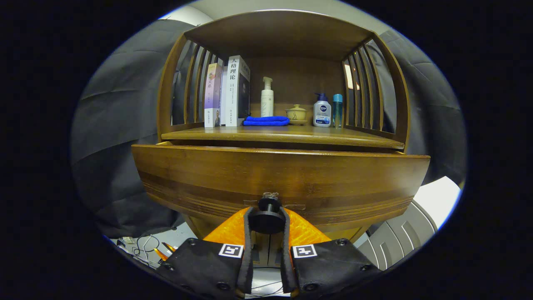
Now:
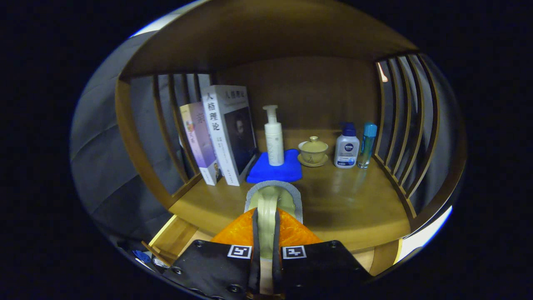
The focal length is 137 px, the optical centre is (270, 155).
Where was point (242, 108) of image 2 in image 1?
[247, 79]
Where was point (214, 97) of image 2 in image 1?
[237, 61]
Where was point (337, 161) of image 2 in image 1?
[315, 119]
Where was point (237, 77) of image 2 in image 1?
hidden
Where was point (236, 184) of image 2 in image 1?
[234, 124]
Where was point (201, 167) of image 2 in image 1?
[207, 108]
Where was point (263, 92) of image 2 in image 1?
[261, 76]
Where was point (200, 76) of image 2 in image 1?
[217, 58]
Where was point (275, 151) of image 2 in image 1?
[267, 108]
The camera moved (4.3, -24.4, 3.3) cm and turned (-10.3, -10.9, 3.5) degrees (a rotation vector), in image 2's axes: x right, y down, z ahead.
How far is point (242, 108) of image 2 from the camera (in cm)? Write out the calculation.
Same point in image 1: (247, 79)
Lens distortion: too large to triangulate
Depth ≈ 33.8 cm
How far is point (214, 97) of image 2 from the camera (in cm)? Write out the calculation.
Same point in image 1: (237, 61)
Lens distortion: too large to triangulate
Depth ≈ 22.7 cm
